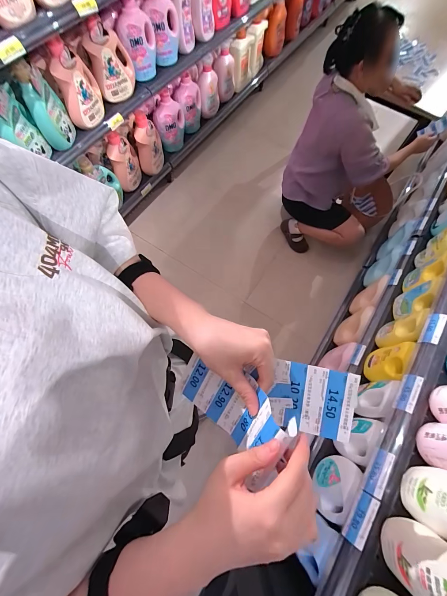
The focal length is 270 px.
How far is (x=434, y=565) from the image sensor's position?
13.48 inches

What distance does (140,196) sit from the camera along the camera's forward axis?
1549 mm

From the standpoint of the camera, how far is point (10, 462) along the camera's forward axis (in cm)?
17.7

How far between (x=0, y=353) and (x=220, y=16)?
220.4 centimetres

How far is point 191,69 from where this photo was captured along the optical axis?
1590mm

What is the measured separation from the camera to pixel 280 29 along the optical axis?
1905 millimetres

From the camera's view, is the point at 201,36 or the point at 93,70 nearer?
the point at 93,70

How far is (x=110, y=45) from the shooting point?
1.116 metres

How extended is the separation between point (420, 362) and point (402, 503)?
0.893ft

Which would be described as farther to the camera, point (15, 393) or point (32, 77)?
point (32, 77)

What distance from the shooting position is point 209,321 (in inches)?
11.94

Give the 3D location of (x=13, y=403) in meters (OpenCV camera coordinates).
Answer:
(-0.144, 0.072, 0.184)

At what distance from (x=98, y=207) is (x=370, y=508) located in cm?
63.0

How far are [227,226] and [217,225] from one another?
0.065m

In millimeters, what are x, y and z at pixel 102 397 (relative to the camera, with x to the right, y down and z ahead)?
(-108, 89, 240)

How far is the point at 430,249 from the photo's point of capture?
96.5 centimetres

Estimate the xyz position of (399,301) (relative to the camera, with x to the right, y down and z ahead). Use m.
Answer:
(0.617, 0.013, 0.937)

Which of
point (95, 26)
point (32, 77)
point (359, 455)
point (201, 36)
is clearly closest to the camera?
point (359, 455)

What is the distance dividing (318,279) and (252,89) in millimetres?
1569

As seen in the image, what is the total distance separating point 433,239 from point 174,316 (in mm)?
1138

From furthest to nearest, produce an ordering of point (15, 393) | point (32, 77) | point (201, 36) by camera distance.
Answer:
point (201, 36) > point (32, 77) > point (15, 393)

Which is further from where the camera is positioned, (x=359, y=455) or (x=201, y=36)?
(x=201, y=36)

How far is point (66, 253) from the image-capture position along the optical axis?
0.227m
